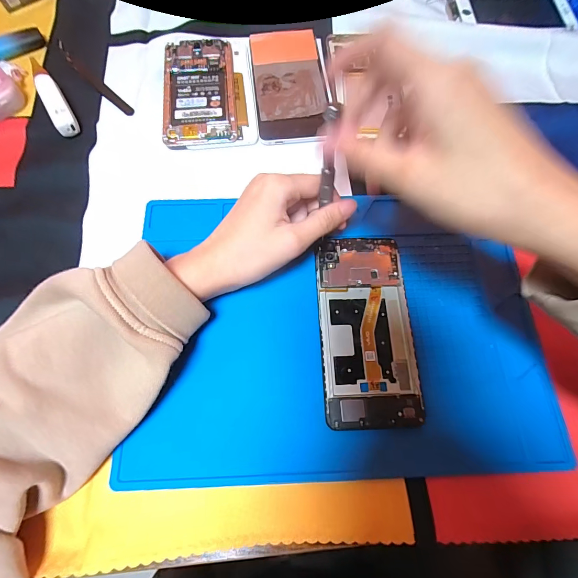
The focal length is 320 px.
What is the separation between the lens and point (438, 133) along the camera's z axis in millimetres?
149

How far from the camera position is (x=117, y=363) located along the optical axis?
8.14 inches

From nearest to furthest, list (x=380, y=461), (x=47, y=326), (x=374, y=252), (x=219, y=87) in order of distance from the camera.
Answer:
(x=47, y=326) < (x=380, y=461) < (x=374, y=252) < (x=219, y=87)

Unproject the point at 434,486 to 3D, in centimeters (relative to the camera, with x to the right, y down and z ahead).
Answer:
(10.0, 13.5, 22.2)

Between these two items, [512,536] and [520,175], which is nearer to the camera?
[520,175]

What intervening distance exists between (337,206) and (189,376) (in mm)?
169

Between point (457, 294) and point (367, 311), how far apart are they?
7.9cm

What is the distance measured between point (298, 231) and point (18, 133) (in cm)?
31.2

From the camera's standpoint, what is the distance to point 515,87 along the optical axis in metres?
0.367

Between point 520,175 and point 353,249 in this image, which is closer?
point 520,175

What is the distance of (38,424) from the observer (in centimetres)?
18.6

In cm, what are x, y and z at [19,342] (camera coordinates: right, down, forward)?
(-16.3, 3.2, 19.6)

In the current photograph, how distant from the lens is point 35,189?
301mm

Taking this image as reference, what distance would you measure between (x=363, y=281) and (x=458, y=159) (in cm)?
12.8

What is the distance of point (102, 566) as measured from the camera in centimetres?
20.0

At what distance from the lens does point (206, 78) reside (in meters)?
0.337

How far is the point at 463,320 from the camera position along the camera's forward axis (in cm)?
26.4

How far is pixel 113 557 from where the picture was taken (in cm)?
20.2

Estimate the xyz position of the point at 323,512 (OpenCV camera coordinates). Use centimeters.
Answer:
(2.4, 15.1, 21.9)

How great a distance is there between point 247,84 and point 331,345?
290mm

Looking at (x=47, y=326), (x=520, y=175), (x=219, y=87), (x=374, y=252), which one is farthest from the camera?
(x=219, y=87)

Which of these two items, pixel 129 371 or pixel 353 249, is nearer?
pixel 129 371

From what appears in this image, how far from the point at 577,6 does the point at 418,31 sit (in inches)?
7.38
